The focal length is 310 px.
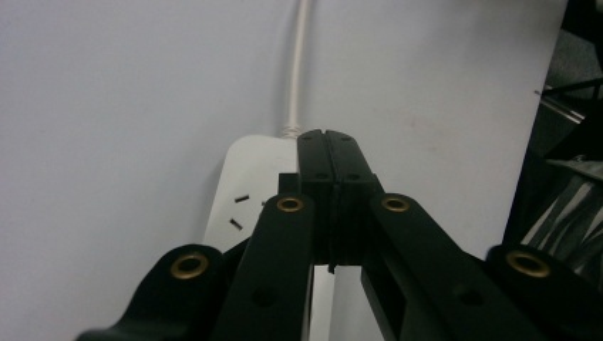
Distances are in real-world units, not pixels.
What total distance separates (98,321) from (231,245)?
83mm

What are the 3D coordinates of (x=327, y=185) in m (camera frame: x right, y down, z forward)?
(0.007, 0.004, 0.083)

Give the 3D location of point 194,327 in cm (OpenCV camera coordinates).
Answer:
(-1.7, 2.5, 5.0)

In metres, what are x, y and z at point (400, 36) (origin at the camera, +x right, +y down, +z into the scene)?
(0.085, -0.116, 0.265)

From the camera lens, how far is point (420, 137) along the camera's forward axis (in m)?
0.228

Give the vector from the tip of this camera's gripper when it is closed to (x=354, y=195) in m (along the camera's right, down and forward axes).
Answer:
(0.004, 0.005, -0.029)

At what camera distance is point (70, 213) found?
17.9 centimetres

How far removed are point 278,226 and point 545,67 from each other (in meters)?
0.317

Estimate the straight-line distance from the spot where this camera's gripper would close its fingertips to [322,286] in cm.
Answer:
6.9

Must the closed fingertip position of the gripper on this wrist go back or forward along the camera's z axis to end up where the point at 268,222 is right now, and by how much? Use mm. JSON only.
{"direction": "back", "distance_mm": 41}

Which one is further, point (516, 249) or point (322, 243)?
point (322, 243)

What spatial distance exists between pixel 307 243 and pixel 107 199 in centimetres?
16.9

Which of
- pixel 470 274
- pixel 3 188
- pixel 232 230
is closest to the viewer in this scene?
pixel 470 274

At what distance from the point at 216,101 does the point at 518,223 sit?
230 mm

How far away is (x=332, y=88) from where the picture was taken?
0.772 ft

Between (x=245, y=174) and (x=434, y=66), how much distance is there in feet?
0.620

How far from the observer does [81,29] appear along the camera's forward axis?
0.229 m

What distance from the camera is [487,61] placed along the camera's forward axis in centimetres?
26.5

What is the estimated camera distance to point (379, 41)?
259 mm

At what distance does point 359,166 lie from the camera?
89mm

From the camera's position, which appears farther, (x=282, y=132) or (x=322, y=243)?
(x=282, y=132)

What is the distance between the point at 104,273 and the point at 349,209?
0.157m

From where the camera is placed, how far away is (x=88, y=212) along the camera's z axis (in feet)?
0.594

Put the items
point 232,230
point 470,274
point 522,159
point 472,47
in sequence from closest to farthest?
point 470,274 < point 232,230 < point 522,159 < point 472,47

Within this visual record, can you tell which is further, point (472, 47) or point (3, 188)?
point (472, 47)

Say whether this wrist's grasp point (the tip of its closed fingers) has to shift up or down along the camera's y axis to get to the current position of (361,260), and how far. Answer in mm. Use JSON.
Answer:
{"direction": "down", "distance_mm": 23}

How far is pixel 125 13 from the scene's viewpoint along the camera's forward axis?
23.9cm
